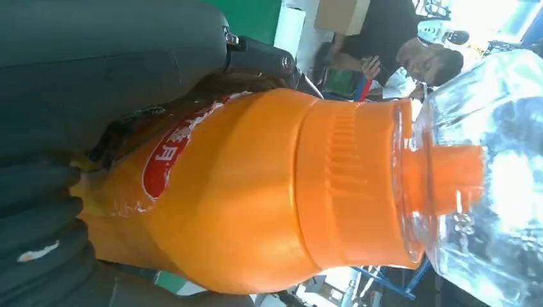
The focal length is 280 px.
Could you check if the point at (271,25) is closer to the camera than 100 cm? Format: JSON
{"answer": true}

